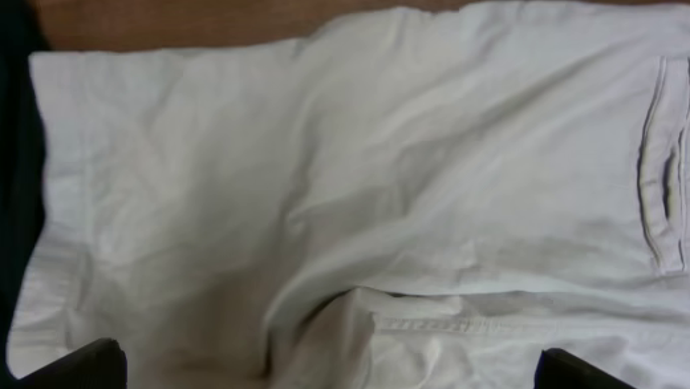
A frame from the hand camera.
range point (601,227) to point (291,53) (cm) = 25
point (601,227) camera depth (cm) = 30
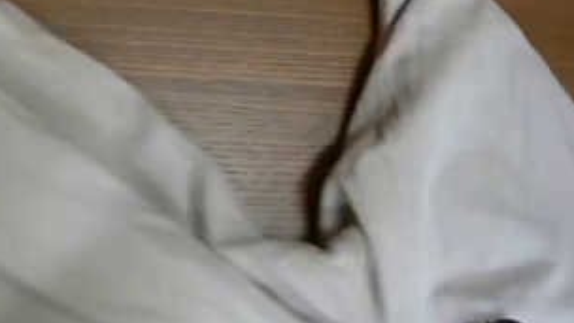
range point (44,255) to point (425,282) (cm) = 22
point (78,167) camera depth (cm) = 31
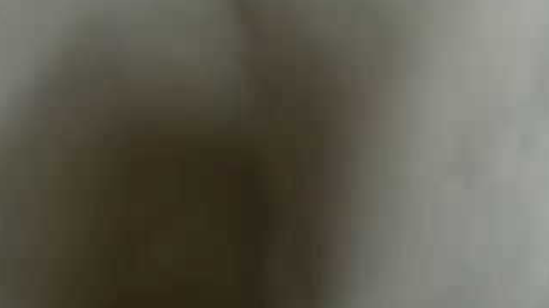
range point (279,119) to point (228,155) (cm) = 1
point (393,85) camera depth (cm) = 10
